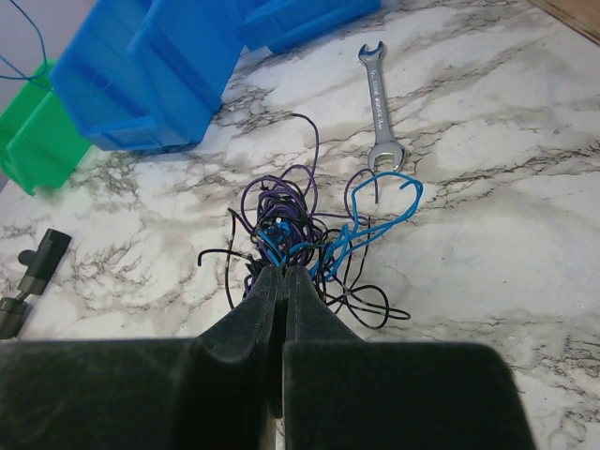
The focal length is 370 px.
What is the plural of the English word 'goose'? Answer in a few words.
Geese
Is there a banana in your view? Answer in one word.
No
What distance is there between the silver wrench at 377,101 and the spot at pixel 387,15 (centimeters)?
11.4
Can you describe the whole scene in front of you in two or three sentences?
My dark gripper is over a tangle of black, purple and blue cords on a white marbled surface. A silver wrench lies beyond the tangle, and there are blue and green plastic bins toward the upper left. A black object with a knob lies at the left edge.
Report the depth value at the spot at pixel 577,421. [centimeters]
17.2
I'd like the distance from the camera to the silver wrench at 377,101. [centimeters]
31.0
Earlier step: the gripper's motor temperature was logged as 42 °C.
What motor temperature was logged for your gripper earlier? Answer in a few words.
42 °C
